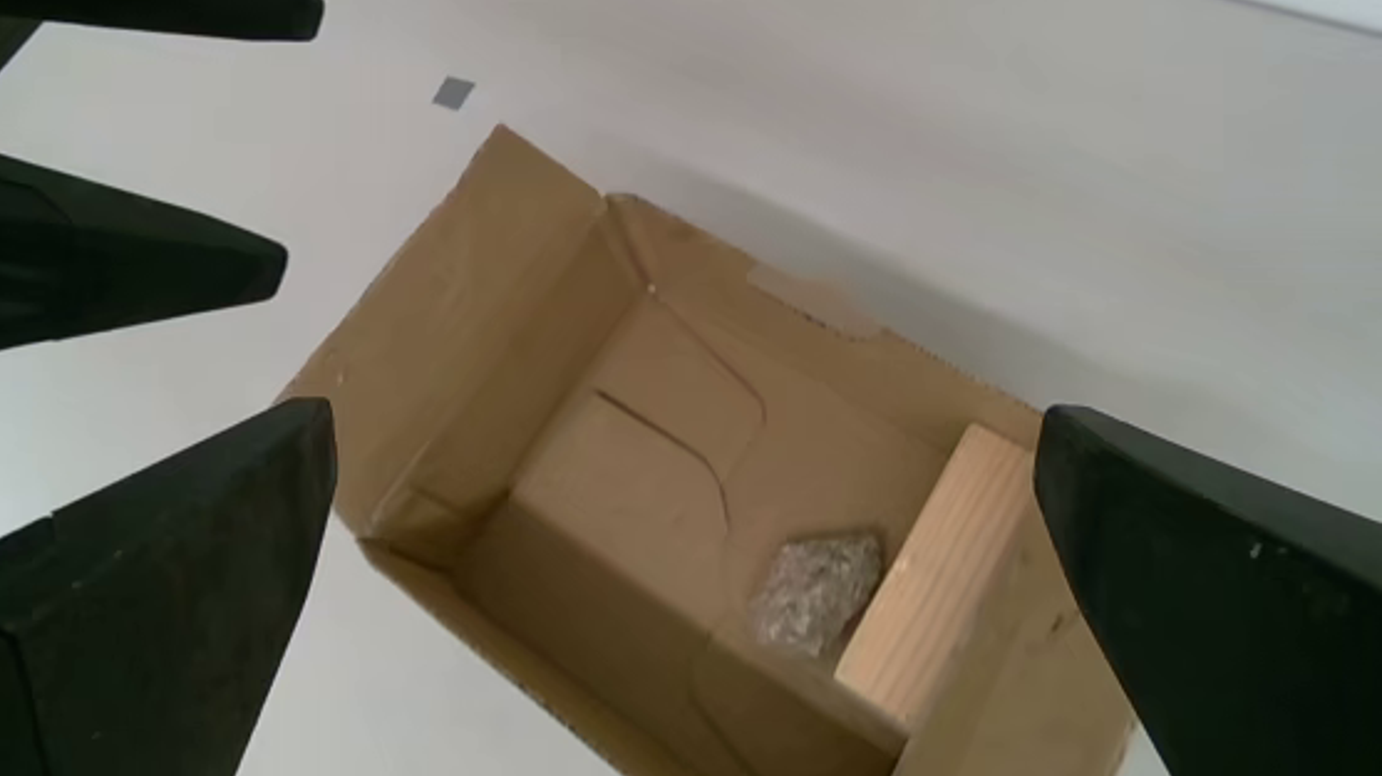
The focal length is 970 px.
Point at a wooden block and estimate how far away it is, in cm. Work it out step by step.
Location: (916, 623)
Endpoints: (872, 705), (1016, 444)
Size in pixels = √((1016 − 872)² + (705 − 444)²) = 298 px
Actual size ≈ 12.5 cm
Distance = focal length × actual size / size in pixels = 970 × 12.5 / 298 = 40.7 cm
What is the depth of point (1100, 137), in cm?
53.5
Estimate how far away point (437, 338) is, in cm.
41.9
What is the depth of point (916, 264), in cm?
53.2
